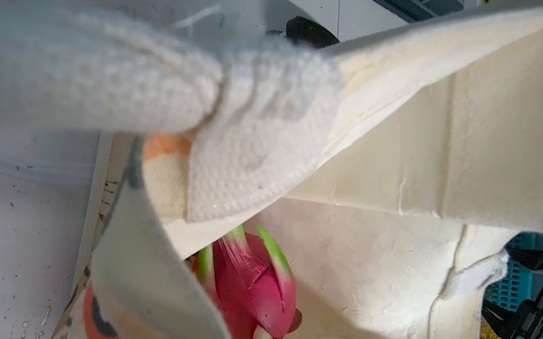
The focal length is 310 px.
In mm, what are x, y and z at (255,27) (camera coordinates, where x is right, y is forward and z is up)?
(-24, 405, 161)

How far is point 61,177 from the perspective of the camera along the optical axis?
244 mm

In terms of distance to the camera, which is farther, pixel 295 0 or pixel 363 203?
pixel 295 0

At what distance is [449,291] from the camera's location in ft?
0.793

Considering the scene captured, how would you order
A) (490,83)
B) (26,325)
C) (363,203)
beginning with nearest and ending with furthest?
(490,83) < (363,203) < (26,325)

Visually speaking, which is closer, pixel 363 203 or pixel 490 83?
pixel 490 83

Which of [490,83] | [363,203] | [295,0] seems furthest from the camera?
[295,0]

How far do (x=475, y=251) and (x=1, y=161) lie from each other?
0.346m

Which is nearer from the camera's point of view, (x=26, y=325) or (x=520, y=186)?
(x=520, y=186)

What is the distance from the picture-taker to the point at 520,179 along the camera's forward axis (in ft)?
0.406

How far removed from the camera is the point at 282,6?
43.8 cm

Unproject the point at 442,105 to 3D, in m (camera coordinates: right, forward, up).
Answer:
(0.060, 0.132, 0.021)

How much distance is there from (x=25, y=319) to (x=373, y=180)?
0.286m

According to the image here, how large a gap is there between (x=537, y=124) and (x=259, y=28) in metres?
0.342

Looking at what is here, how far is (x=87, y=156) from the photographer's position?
0.852 ft

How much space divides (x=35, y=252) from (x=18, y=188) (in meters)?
0.054

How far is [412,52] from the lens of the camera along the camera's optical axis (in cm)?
8.5

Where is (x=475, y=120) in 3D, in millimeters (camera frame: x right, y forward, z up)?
(68, 128, 15)

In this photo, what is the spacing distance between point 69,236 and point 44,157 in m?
0.069

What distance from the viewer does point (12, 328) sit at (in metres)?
0.211

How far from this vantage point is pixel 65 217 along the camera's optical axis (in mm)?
244

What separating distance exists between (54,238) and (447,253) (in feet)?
0.983

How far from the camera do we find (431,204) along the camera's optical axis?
141mm
